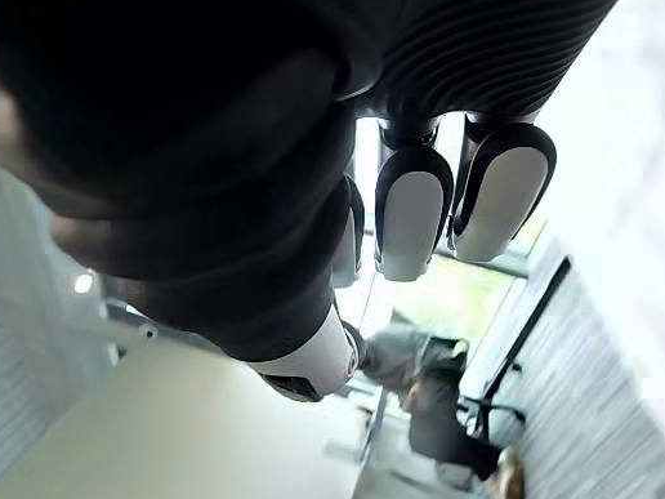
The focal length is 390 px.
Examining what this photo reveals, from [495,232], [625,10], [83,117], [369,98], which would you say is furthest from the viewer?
[625,10]

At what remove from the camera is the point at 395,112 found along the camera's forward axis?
78 mm

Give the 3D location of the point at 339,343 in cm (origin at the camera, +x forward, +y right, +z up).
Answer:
(10.0, 0.2, -2.4)

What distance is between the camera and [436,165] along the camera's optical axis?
0.284ft

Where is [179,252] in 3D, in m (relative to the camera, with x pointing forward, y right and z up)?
(0.053, -0.021, 0.000)

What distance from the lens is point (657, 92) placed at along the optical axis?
0.254 metres

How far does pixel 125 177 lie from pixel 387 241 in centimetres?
6.7

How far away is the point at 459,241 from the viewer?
0.345ft

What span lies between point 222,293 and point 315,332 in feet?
0.090

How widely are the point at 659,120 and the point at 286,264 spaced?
29.8 centimetres

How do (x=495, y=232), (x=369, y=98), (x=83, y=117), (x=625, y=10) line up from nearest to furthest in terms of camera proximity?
(x=83, y=117) → (x=369, y=98) → (x=495, y=232) → (x=625, y=10)

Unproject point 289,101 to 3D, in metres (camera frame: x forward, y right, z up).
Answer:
(0.048, -0.005, 0.018)

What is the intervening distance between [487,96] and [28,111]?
73 mm

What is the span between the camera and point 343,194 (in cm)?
7.3

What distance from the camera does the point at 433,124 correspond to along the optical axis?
84 mm

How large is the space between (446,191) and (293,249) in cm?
4.6

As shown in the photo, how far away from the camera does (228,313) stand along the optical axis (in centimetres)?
6.4

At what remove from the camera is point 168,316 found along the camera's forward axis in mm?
64

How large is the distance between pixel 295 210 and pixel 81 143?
0.027m

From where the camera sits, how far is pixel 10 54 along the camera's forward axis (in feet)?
0.134

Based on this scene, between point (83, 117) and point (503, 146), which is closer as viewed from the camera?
point (83, 117)

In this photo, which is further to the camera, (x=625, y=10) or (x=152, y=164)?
(x=625, y=10)

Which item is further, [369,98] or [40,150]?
[369,98]
